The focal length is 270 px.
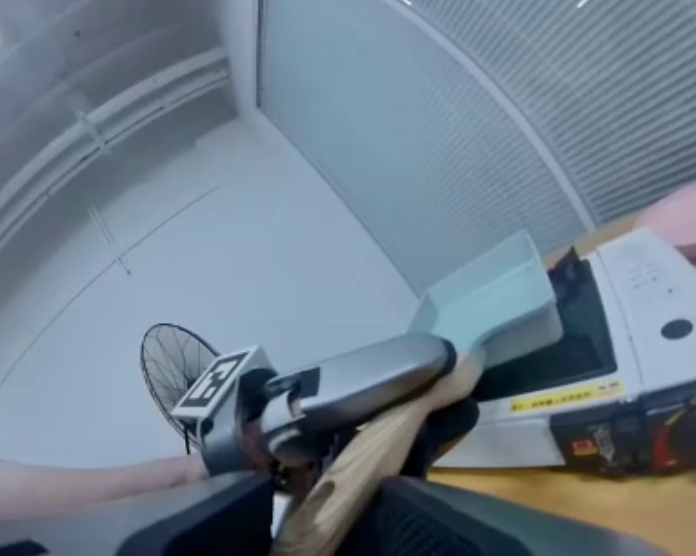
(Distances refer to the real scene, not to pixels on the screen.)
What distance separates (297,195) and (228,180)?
522 millimetres

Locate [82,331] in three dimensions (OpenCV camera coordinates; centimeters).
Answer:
(-178.5, 27.2, 136.4)

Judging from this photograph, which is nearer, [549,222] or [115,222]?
[549,222]

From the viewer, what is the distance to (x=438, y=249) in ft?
4.552

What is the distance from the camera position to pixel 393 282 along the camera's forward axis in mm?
1844

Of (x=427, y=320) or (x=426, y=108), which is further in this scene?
(x=426, y=108)

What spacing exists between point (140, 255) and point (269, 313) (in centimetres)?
100.8

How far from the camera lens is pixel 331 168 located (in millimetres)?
1697

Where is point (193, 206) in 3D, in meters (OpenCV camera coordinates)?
(-1.072, -0.543, 1.795)

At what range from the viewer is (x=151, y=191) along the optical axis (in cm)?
176.4

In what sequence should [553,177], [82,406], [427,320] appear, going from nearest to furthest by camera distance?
1. [427,320]
2. [553,177]
3. [82,406]

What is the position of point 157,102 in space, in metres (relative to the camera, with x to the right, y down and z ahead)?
(-1.263, -1.277, 1.560)

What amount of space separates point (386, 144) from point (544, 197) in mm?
715

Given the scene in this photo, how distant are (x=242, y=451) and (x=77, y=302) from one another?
2.232m

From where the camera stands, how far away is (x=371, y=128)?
49.17 inches

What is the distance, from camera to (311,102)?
1440 millimetres

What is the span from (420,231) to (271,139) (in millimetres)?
1322

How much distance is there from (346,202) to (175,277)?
1219 millimetres

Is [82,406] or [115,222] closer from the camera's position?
[82,406]

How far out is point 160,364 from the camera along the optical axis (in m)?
1.267

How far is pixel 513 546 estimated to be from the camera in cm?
3.7

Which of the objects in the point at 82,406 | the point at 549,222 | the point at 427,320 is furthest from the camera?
the point at 82,406

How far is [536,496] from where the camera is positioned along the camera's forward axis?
0.506 feet
